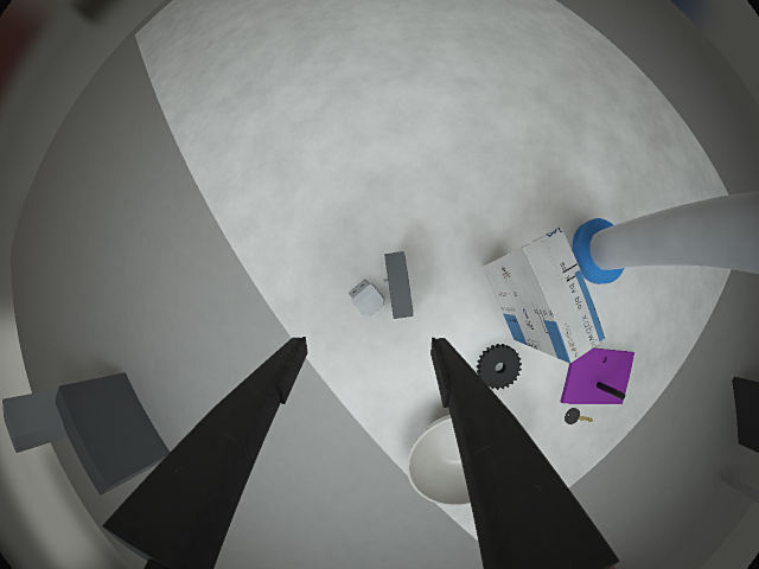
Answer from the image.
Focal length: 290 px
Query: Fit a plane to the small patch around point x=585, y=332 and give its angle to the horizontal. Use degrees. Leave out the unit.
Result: 0
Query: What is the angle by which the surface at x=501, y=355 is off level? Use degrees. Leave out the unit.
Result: 0
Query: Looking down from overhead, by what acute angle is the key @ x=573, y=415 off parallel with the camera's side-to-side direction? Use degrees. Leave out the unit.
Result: 10
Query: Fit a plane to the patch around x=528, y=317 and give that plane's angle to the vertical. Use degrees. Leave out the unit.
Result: 0
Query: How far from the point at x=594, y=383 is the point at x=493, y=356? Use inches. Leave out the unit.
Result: 7
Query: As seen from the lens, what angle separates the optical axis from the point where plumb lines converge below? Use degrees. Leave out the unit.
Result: 8
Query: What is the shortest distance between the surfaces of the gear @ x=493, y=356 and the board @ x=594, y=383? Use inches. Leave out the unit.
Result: 3
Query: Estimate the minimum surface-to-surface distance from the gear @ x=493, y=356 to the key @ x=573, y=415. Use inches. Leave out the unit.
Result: 4
